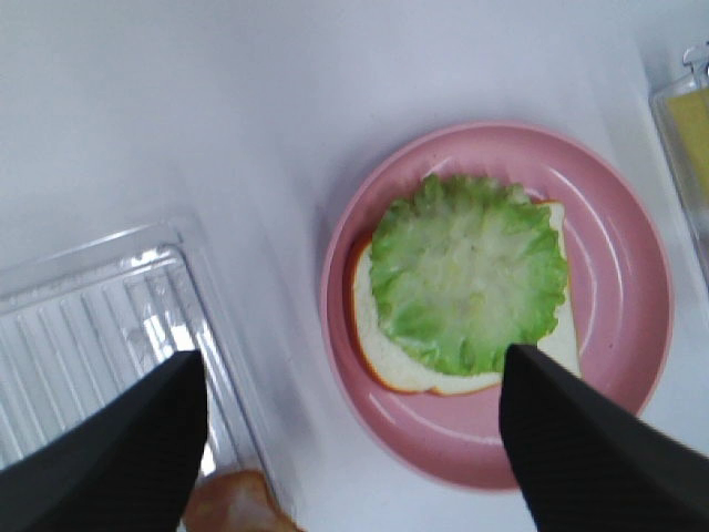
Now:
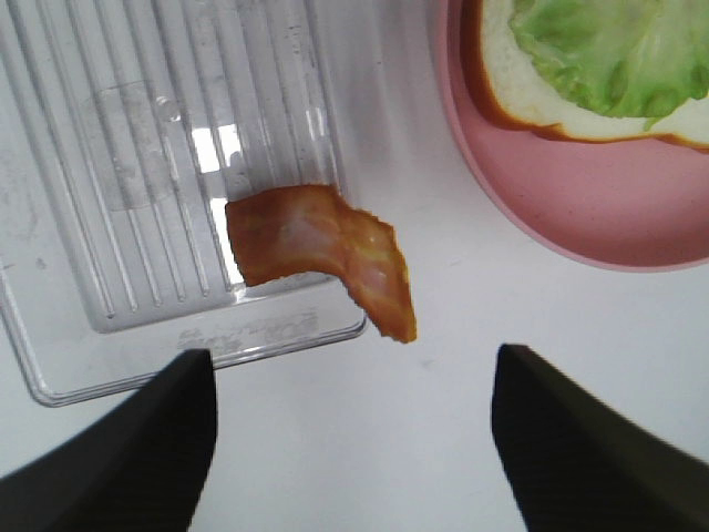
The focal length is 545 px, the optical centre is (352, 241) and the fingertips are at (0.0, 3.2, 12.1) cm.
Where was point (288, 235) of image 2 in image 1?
[235, 512]
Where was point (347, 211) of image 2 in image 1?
[278, 514]
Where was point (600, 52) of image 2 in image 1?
[449, 336]
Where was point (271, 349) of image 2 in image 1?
out of view
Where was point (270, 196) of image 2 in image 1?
[217, 484]
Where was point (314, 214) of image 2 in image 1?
[254, 492]
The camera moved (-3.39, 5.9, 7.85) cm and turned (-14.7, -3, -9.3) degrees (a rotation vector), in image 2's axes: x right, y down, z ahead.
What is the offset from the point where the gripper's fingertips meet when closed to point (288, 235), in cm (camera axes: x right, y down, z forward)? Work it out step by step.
Same point in image 1: (235, 512)
Lens distortion: small
Corrected for the turn = (235, 512) rotated by (14.7, 3, 9.3) degrees = (245, 335)
Shift in y = 335 - 235 = 100 px
Pixels from centre = 335 - 241 = 94 px
Depth = (focal length · move down - pixels from centre · move ahead) / shift = (545 · 5.9 - 94 · 7.85) / 100 = (3215.5 - 737.9) / 100 = 2477.6 / 100 = 24.8 cm
Right of the camera = (x - centre x) · depth / focal length = (288 - 352) · 24.8 / 545 = -2.9 cm
Down from the camera = (y - centre y) · depth / focal length = (235 - 241) · 24.8 / 545 = -0.3 cm
Offset = (right, down, depth) - fingertips = (-2.9, -0.3, 24.8) - (0.0, 3.2, 12.1) = (-2.9, -3.5, 12.7) cm
Would the fingertips close on that exact spot? no
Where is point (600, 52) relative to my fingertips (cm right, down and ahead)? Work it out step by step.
Same point in image 1: (449, 336)
Lens distortion: small
Corrected for the turn = (449, 336) rotated by (14.7, 3, 9.3) degrees = (472, 213)
Shift in y = 213 - 52 = 161 px
Pixels from centre = 213 - 241 = -28 px
Depth = (focal length · move down - pixels from centre · move ahead) / shift = (545 · 5.9 - (-28) · 7.85) / 161 = (3215.5 - (-219.8)) / 161 = 3435.3 / 161 = 21.3 cm
Right of the camera ≈ 9.6 cm
Down from the camera ≈ -7.3 cm
Offset = (right, down, depth) - fingertips = (9.6, -7.3, 21.3) - (0.0, 3.2, 12.1) = (9.6, -10.5, 9.2) cm
Would the fingertips close on that exact spot? no
